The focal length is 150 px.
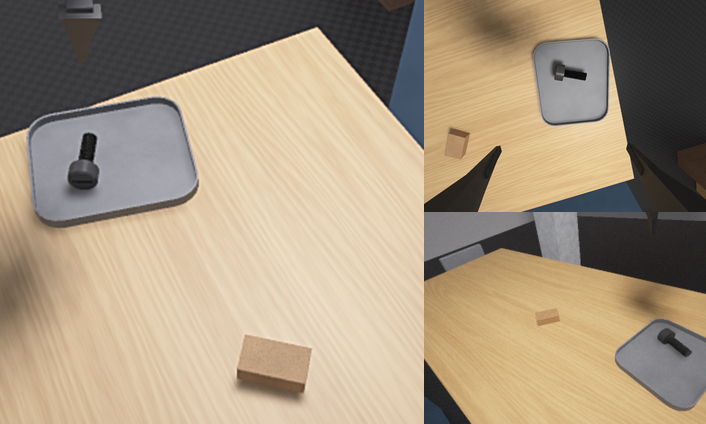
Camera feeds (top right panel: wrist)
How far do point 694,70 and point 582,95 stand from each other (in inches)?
55.05

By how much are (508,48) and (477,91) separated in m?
0.134

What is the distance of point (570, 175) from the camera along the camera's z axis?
471 millimetres

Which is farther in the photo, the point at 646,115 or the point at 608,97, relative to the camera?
the point at 646,115

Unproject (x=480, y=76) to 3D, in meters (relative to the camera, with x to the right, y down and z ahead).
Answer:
(-0.204, -0.071, 0.353)

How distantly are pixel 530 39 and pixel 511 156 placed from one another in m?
0.328

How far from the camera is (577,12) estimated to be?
322 millimetres

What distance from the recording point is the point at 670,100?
1323mm

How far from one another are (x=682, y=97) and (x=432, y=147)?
171.1 cm

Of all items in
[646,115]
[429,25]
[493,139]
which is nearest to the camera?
[429,25]

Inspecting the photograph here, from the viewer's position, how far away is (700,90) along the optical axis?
4.304 feet

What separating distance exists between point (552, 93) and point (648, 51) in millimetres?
1137

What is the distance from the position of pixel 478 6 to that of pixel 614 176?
590 millimetres

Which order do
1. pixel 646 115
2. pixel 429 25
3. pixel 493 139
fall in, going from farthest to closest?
pixel 646 115 > pixel 493 139 > pixel 429 25

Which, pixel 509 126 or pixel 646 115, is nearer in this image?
pixel 509 126

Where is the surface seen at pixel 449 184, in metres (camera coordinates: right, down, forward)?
(-0.356, 0.241, 0.451)

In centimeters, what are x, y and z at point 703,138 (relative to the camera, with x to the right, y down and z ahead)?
(141.8, 32.6, 148.7)

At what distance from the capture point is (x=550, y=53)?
0.344 meters

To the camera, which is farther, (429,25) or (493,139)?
(493,139)

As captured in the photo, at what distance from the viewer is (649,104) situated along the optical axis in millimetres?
1325

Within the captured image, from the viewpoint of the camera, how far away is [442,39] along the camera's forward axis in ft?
1.057

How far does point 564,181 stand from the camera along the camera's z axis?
0.477 m

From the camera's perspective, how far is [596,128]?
1.379 ft
